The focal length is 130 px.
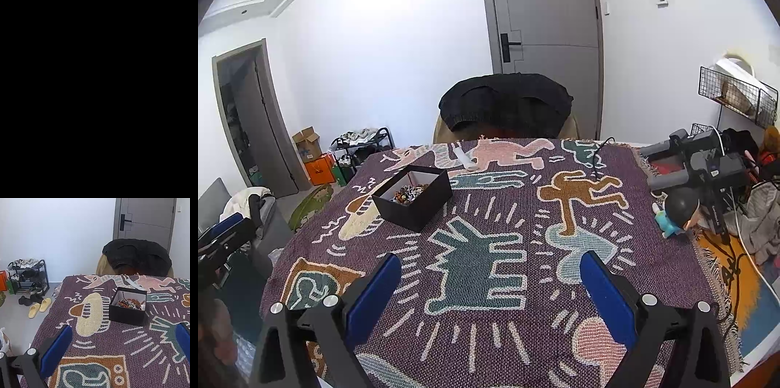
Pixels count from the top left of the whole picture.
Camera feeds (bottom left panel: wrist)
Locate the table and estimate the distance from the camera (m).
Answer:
[145, 344], 0.303 m

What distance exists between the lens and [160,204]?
52.39 inches

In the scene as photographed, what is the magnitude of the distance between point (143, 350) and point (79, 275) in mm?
478

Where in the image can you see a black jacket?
(137, 257)

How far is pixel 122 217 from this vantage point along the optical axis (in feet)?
4.938

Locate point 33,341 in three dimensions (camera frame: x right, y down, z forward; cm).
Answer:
(-16.0, 12.0, 28.4)

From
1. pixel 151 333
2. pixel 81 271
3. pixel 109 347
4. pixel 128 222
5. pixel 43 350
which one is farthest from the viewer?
pixel 81 271

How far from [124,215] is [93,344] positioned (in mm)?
1693

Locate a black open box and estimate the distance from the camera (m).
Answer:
(127,308), 0.348 m

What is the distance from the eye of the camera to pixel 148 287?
1.843 feet

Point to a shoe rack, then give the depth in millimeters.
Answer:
(27, 274), 1791 millimeters

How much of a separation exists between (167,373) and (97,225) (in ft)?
5.800

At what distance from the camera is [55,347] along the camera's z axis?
0.088 metres

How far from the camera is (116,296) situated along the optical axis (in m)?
0.433

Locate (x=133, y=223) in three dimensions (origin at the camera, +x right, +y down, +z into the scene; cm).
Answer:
(48.7, -95.3, 153.4)

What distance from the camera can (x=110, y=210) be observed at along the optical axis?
1.469 metres

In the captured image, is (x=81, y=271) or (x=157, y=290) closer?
(x=157, y=290)

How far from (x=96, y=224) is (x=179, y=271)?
1.307 meters

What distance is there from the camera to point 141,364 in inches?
9.99

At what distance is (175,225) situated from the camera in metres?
1.406

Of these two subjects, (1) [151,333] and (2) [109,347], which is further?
(1) [151,333]
